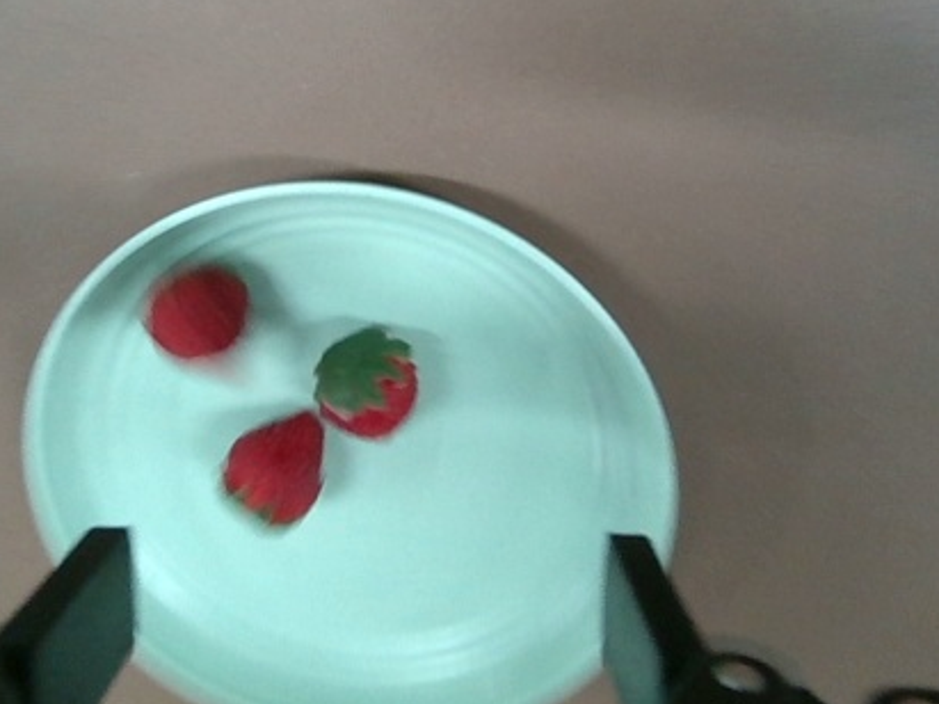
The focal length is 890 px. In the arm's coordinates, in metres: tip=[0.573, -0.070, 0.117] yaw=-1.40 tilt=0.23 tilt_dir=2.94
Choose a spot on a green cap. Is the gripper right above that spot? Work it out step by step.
Green cap: at (368, 382)
Going straight down, the gripper lands at: (422, 349)
Error right in the image ≈ -0.013 m
Error up in the image ≈ -0.002 m
Image right, in the arm's axes = (cos(yaw), sin(yaw)) = (cos(-1.40), sin(-1.40)) = (0.170, -0.985)
Image up, in the arm's axes = (-sin(yaw), cos(yaw)) = (0.985, 0.170)
Move = error right × image right + error up × image up = -0.013 × (0.170, -0.985) + (-0.002) × (0.985, 0.170) = (-0.004, 0.012) m
Goal = tip + move = (0.573, -0.070) + (-0.004, 0.012) = (0.569, -0.058) m
Distance to move = √((-0.004)² + 0.012²) = 0.013 m
Lined up (within 0.02 m)? 0.013 < 0.02, so yes
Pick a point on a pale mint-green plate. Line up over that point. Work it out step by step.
Pale mint-green plate: at (522, 298)
Going straight down, the gripper lands at: (422, 349)
Error right in the image ≈ 0.031 m
Error up in the image ≈ 0.018 m
Image right, in the arm's axes = (cos(yaw), sin(yaw)) = (cos(-1.40), sin(-1.40)) = (0.170, -0.985)
Image up, in the arm's axes = (-sin(yaw), cos(yaw)) = (0.985, 0.170)
Move = error right × image right + error up × image up = 0.031 × (0.170, -0.985) + 0.018 × (0.985, 0.170) = (0.023, -0.027) m
Goal = tip + move = (0.573, -0.070) + (0.023, -0.027) = (0.596, -0.097) m
Distance to move = √(0.023² + (-0.027)²) = 0.035 m
Lined up already (within 0.02 m)? 0.035 ≥ 0.02, so no
